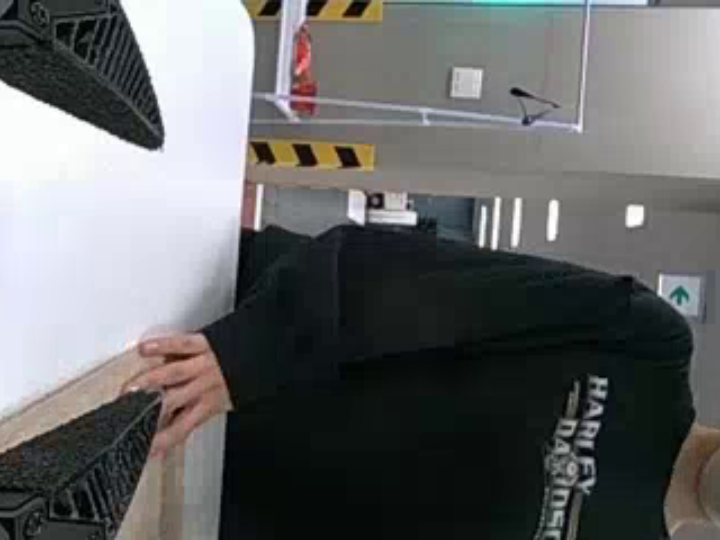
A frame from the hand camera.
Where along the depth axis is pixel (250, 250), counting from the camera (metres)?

It's about 0.69 m away.

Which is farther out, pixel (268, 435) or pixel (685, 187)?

Pixel (685, 187) is further away.

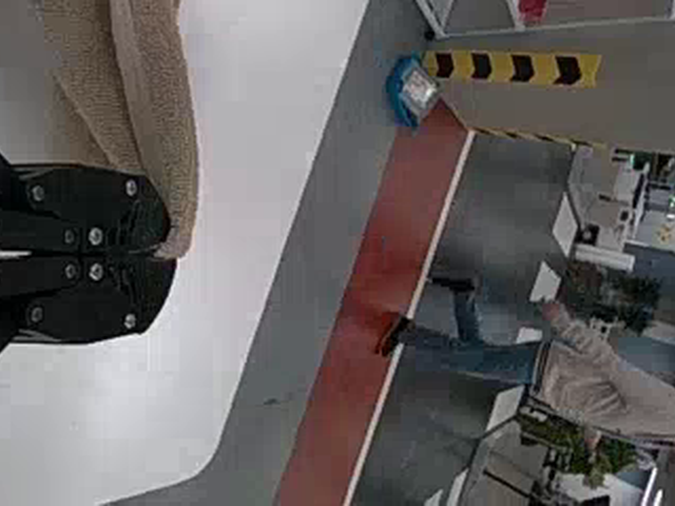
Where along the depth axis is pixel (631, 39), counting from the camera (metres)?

It's about 1.79 m away.

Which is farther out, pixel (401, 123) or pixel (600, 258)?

Pixel (600, 258) is further away.

